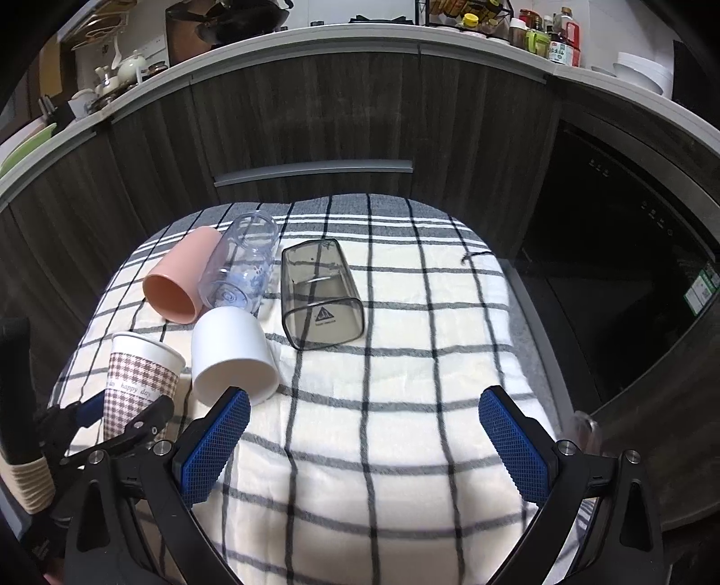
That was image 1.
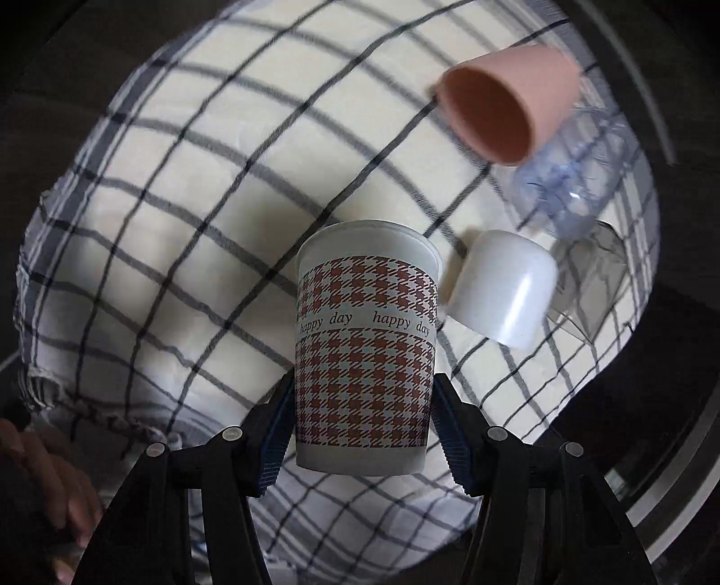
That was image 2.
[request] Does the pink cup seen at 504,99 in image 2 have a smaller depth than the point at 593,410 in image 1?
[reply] Yes.
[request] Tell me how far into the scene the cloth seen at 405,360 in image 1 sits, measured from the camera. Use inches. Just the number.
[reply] 9.4
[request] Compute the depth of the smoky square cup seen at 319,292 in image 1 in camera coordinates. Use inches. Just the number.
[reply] 8.6
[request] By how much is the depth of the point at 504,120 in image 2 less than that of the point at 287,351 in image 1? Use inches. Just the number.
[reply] 4.3
